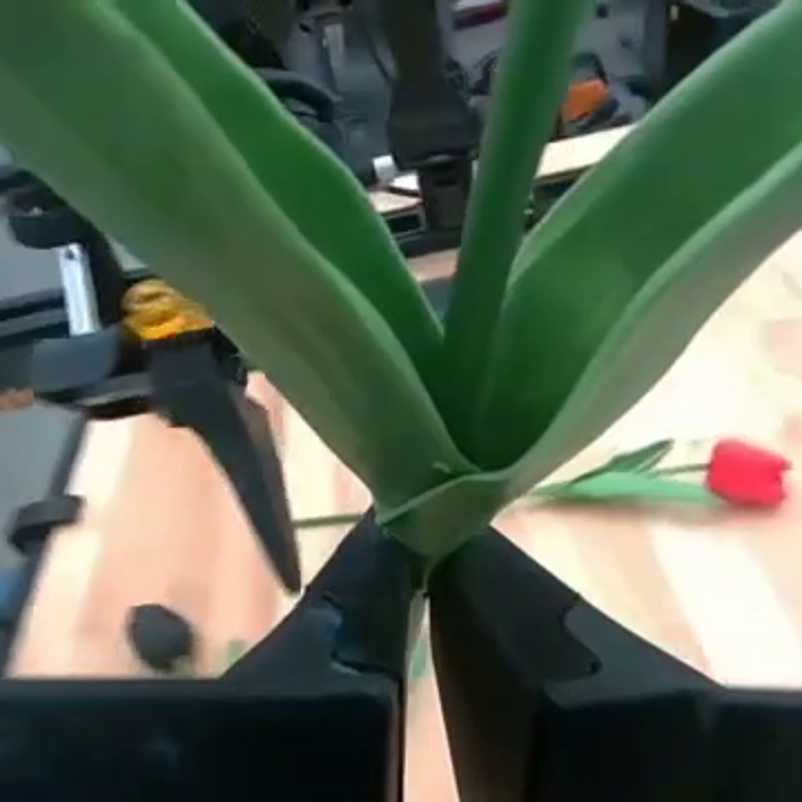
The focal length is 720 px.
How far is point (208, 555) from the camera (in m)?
0.50
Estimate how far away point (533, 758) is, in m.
0.06
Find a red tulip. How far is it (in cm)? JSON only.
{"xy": [747, 468], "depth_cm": 42.5}
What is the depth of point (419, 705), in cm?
39.3
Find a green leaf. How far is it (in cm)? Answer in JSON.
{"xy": [613, 486], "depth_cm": 45.2}
